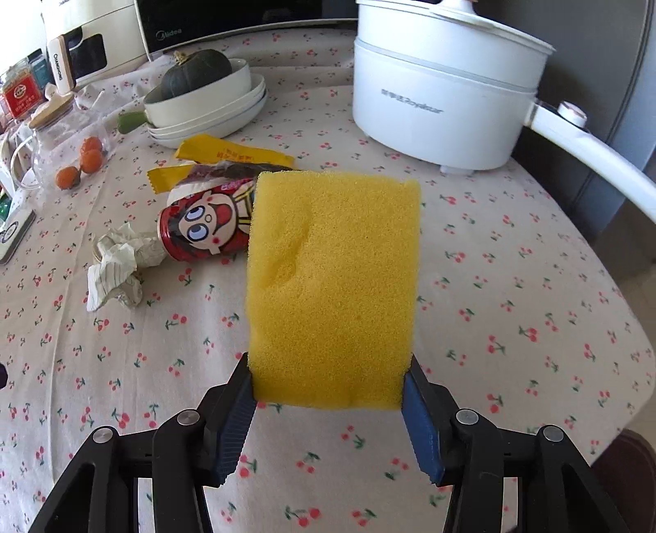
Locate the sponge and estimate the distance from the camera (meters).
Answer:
(331, 286), 0.101 meters

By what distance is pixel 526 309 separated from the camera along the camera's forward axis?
0.170 meters

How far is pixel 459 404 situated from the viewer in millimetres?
135

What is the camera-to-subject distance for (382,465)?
0.125 meters

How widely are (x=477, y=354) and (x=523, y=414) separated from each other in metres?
0.053

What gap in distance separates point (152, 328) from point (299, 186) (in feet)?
0.532

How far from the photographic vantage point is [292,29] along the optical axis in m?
0.323

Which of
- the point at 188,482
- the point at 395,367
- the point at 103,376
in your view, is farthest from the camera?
the point at 103,376

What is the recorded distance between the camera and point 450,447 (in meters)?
0.063

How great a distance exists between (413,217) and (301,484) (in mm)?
142

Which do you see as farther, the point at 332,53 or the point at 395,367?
the point at 332,53

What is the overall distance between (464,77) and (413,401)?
25.4 centimetres

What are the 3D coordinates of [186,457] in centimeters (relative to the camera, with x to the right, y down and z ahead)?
(-3.6, 4.8, 5.5)

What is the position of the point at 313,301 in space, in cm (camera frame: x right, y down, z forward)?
(-0.4, 1.0, 10.1)

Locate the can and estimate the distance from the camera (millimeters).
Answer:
(205,224), 176 millimeters

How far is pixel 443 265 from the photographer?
0.189m

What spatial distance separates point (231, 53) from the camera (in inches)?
12.97

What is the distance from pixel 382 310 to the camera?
0.328 feet

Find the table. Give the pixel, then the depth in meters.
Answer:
[512, 286], 0.181 meters

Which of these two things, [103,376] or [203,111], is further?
[203,111]
